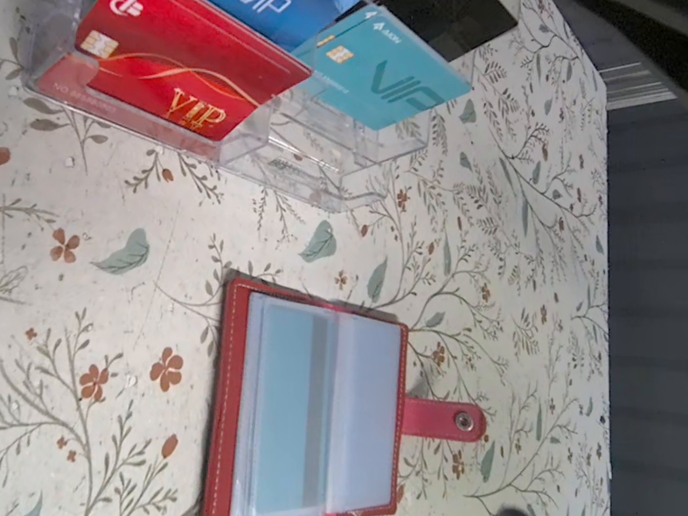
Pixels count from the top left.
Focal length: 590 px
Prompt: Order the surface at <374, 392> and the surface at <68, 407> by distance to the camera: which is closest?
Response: the surface at <68, 407>

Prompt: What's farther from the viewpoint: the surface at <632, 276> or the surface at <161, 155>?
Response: the surface at <632, 276>

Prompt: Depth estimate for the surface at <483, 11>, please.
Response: 292 mm

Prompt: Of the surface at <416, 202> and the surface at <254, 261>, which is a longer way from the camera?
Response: the surface at <416, 202>

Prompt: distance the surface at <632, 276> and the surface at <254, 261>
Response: 685 mm

